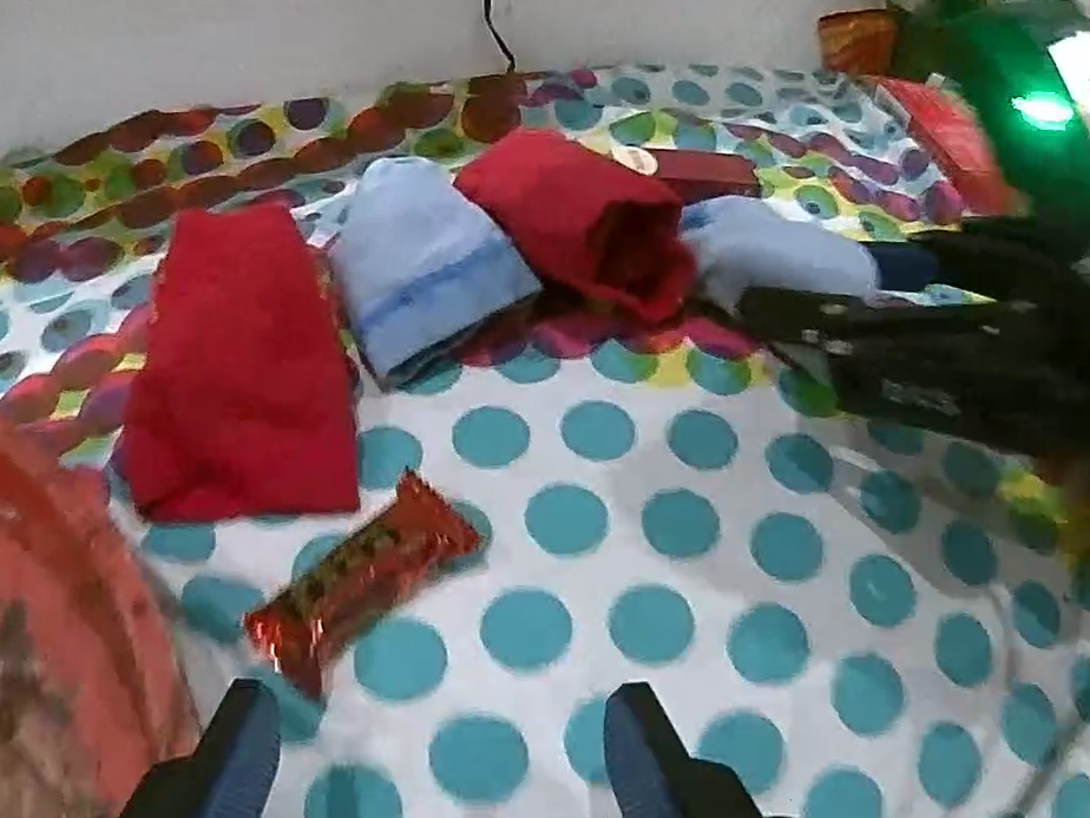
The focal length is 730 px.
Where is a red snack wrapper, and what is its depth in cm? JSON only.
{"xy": [389, 556], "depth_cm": 18.8}
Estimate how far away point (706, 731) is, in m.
0.17
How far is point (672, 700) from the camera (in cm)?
17.4
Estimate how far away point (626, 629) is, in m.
0.19
